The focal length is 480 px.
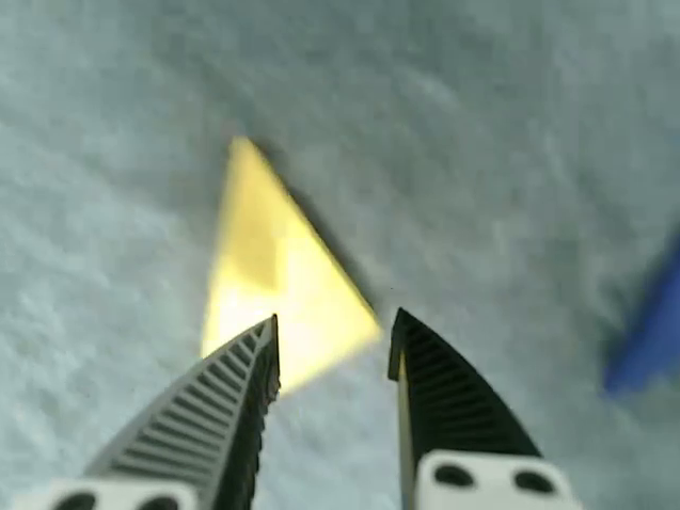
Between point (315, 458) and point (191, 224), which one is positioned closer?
point (191, 224)

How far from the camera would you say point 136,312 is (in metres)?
0.135

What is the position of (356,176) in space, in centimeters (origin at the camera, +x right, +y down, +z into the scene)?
(0.4, -2.0, 12.4)

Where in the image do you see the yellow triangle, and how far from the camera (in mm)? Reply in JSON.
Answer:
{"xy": [259, 256], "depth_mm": 129}

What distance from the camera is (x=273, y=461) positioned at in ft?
0.546

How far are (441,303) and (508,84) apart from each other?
0.204ft

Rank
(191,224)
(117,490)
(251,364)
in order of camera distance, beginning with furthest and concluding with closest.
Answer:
(191,224), (251,364), (117,490)

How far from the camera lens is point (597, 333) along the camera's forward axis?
0.507 ft

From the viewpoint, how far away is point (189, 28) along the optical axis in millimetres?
107

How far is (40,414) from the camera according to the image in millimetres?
147

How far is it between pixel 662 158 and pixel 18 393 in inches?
7.62

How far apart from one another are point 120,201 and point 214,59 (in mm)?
42

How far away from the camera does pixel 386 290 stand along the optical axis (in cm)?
14.0

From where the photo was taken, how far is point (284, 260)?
5.09 inches

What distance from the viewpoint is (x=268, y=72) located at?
11.2 cm

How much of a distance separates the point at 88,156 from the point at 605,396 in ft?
0.580

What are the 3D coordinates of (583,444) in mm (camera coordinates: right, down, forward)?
(90, 70, 179)

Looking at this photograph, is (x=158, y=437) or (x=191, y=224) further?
(x=191, y=224)
